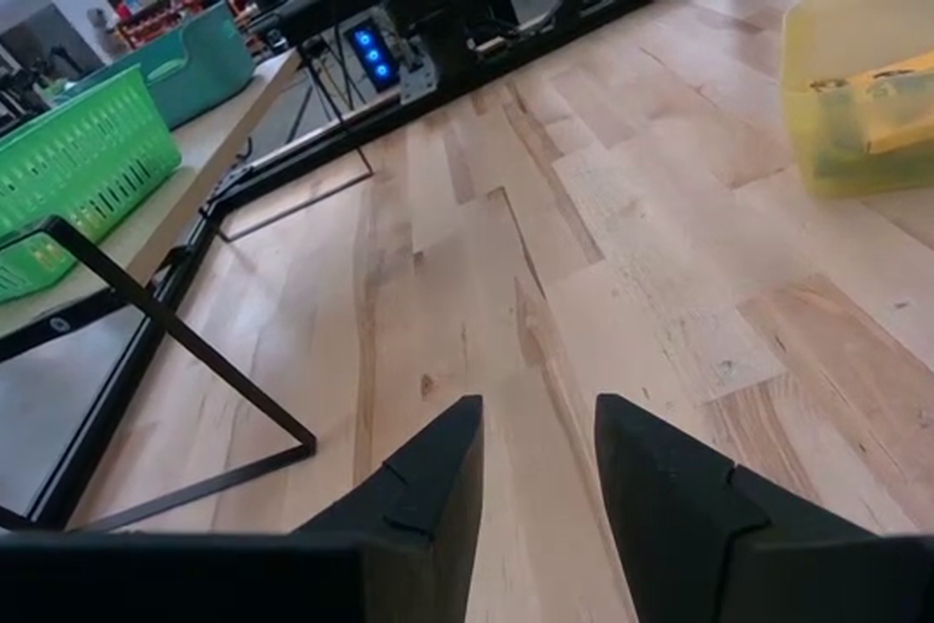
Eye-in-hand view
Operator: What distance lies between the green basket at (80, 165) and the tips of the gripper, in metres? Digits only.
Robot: 0.295
